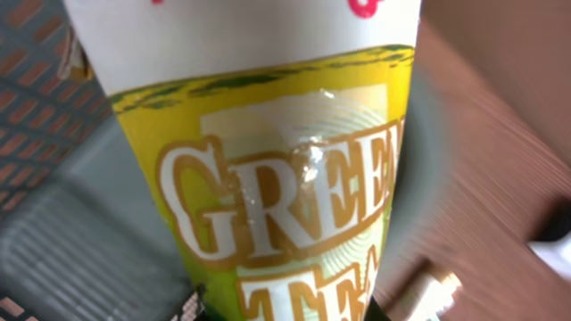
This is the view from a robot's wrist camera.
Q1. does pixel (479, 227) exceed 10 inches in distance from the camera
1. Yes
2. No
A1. 1

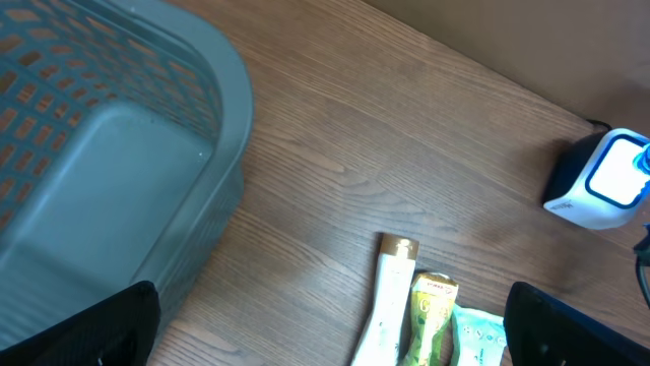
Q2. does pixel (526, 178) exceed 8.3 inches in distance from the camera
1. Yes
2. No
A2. 1

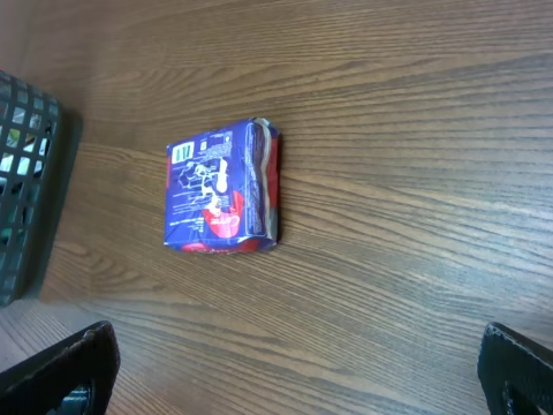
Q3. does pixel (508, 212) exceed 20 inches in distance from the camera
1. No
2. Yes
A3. 1

